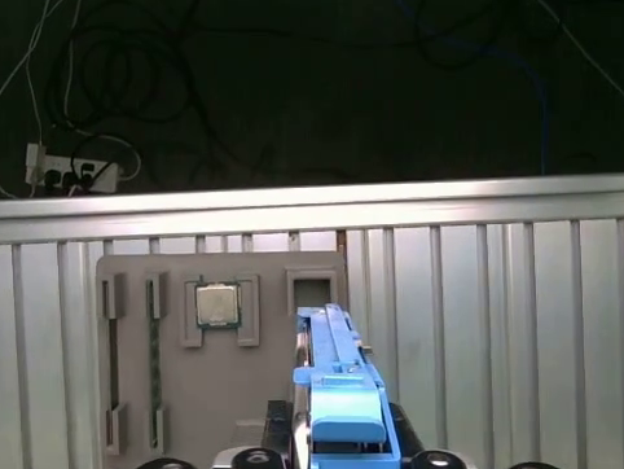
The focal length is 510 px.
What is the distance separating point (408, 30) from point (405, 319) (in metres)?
1.027

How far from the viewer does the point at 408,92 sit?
1.280m

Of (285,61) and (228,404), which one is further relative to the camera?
(285,61)

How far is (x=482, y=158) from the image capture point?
1.296m

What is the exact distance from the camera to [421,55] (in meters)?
1.279

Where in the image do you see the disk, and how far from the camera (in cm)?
(332, 360), 15.9 cm

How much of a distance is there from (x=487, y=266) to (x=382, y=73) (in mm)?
934

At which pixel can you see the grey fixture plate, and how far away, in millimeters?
(135, 433), 422 millimeters

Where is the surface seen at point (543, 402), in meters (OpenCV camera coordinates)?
(0.199, 0.144, 0.448)

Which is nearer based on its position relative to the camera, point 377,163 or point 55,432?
point 55,432

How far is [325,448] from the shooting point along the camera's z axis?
12.0 cm

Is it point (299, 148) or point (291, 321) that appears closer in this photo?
point (291, 321)

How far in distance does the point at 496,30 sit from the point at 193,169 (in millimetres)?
830

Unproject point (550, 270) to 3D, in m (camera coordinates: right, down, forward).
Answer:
(0.205, 0.030, 0.446)

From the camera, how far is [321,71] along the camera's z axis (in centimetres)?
126.6

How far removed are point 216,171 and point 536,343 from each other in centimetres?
94.8

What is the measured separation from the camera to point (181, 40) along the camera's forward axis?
49.14 inches

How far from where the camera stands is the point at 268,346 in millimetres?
428

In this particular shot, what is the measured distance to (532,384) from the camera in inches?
17.60
